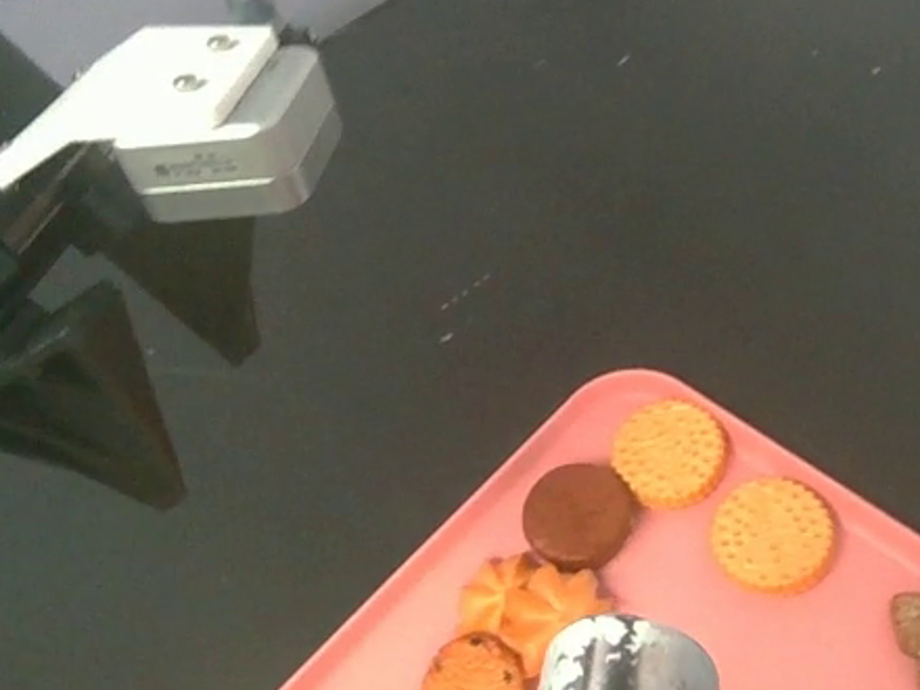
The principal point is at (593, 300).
With the camera at the origin and axes x right, y down, z forward, what are the coordinates of the dark brown cookie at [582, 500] in centimeters? Answer: [-0.5, 8.0, 36.3]
